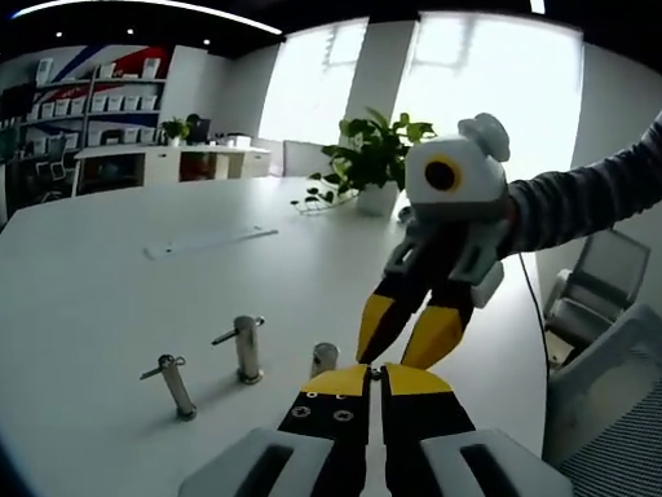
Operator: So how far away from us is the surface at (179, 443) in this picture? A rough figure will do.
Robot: 0.15 m
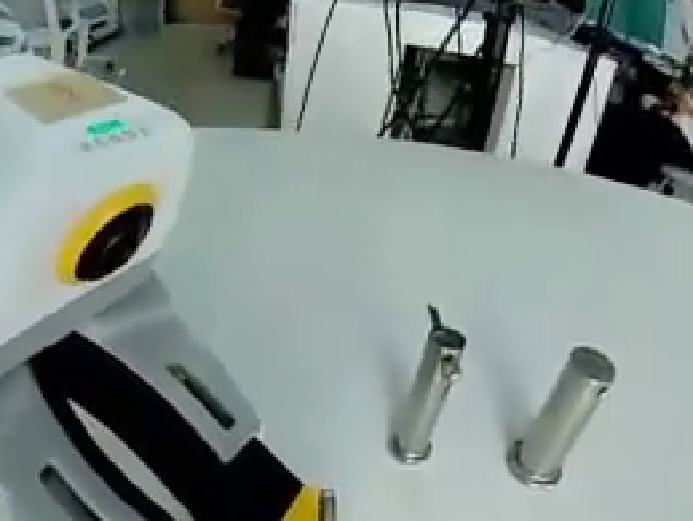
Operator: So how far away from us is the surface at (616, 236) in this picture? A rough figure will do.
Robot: 0.46 m
